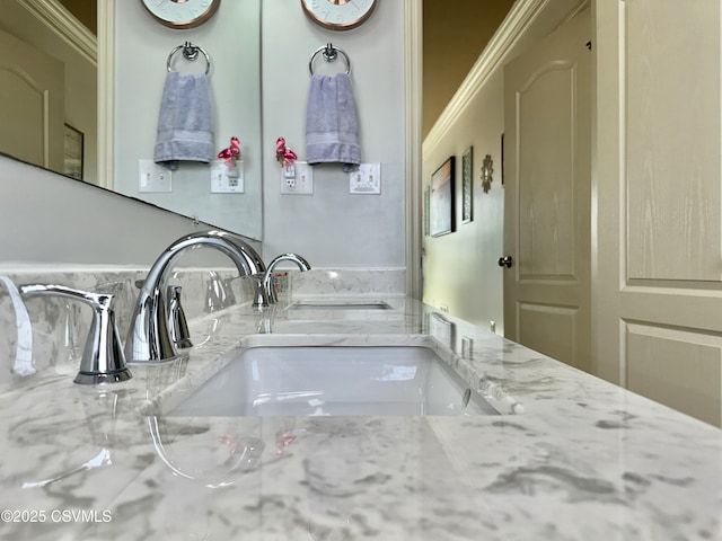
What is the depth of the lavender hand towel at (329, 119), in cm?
171.3
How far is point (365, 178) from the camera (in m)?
1.793
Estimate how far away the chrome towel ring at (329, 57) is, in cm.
177.2
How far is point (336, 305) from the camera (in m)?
1.524
